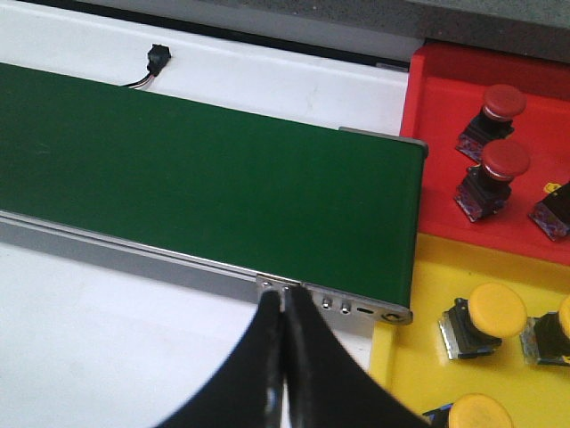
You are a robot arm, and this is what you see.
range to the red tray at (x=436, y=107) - 19.5 inches.
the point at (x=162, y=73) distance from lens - 20.8 inches.
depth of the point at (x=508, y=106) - 15.5 inches.
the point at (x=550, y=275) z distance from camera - 14.6 inches.
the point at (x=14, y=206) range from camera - 13.5 inches.
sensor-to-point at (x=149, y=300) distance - 14.9 inches.
